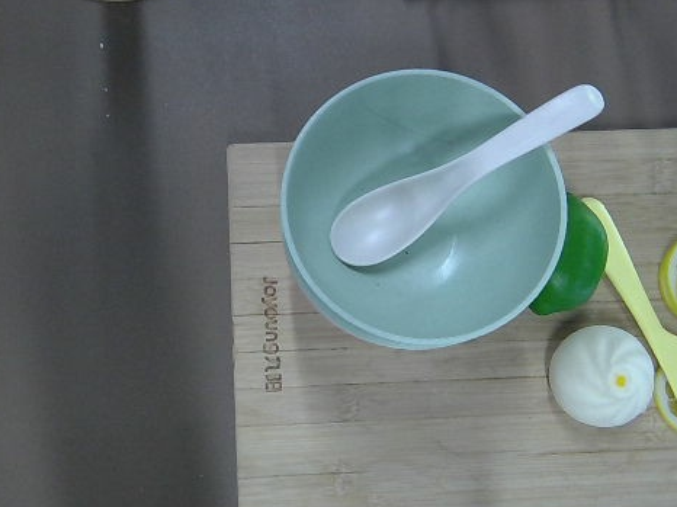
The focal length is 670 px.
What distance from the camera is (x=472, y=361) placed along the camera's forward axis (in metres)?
0.419

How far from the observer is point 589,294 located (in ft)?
1.269

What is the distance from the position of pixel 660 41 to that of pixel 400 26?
176 mm

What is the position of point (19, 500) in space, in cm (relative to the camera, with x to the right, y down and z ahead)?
(-19.4, 15.0, 39.7)

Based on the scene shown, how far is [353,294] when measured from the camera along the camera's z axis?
34.7 centimetres

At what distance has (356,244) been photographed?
357 millimetres

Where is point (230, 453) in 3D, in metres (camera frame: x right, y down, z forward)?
(-0.067, 0.123, 0.409)

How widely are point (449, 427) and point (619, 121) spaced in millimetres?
231

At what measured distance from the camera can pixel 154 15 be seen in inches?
17.24

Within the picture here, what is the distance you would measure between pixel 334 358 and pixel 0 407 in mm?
207

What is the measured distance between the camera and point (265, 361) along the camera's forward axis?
409 mm

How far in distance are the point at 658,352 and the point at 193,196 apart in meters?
0.305

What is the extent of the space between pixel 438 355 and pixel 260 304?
0.374 feet

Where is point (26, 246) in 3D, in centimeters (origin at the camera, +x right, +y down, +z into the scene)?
(-19.6, -0.5, 41.5)

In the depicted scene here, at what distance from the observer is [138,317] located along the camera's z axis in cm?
41.5

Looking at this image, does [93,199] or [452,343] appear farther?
[93,199]

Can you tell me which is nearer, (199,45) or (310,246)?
(310,246)

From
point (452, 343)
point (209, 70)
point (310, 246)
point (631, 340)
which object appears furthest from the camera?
point (209, 70)

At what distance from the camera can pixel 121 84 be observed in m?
0.431

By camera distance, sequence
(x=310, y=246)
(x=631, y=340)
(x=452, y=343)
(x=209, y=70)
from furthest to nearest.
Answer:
1. (x=209, y=70)
2. (x=631, y=340)
3. (x=310, y=246)
4. (x=452, y=343)

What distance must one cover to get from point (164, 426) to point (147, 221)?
0.128 meters

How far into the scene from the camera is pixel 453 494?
411mm
